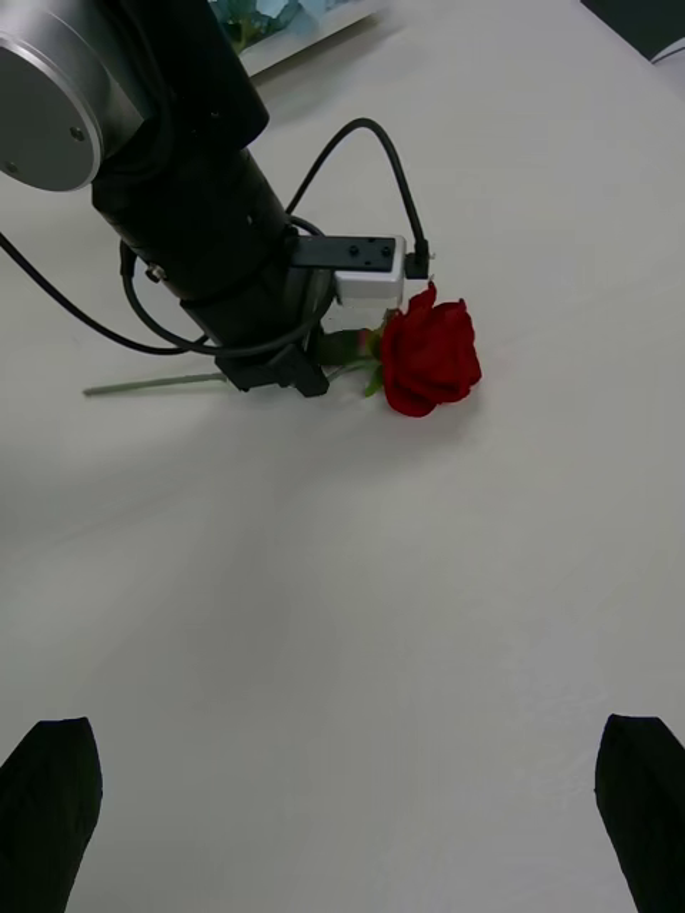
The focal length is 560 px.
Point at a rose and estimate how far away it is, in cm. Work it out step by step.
Pixel: (424, 357)
Edges: (414, 299), (440, 404)
Size in the image = sqrt((440 - 414)^2 + (404 - 299)^2) = 108 px
True size ≈ 7.5 cm
Depth = focal length * true size / size in the image = 560 * 7.5 / 108 = 38.9 cm
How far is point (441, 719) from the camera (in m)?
0.336
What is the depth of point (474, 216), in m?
0.482
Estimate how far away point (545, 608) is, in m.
0.348
